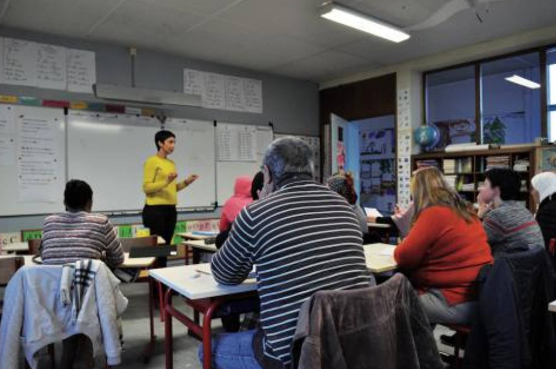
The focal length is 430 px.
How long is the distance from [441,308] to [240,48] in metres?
4.29

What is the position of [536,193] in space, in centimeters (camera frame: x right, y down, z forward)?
(205, 7, 343)

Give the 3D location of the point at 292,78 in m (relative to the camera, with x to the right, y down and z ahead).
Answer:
(0.24, -1.72, 6.95)

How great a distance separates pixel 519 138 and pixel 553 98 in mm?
1204

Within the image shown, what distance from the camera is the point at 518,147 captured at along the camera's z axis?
5.12 meters

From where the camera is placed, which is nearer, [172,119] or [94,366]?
[94,366]

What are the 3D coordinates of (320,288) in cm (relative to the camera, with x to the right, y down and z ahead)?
(13, 33, 135)

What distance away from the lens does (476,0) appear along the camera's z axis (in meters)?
4.06

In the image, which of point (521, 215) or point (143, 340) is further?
point (143, 340)

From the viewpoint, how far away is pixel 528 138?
597cm

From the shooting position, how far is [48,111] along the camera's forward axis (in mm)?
4820

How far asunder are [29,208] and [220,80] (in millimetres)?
2959

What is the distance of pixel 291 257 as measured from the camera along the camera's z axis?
1.36 meters

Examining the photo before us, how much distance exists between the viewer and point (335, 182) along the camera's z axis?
3.06 metres

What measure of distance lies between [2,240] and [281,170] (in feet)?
14.0

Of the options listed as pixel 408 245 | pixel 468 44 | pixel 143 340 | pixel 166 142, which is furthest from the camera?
pixel 468 44

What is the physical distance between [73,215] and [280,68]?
4.67 m

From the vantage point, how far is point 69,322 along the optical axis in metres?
2.06

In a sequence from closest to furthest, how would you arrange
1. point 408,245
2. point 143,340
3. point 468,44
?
point 408,245 < point 143,340 < point 468,44

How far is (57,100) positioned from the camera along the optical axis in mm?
4884

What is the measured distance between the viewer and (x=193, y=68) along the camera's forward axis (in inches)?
232

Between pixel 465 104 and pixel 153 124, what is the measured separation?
476 centimetres

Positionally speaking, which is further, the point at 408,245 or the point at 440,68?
the point at 440,68
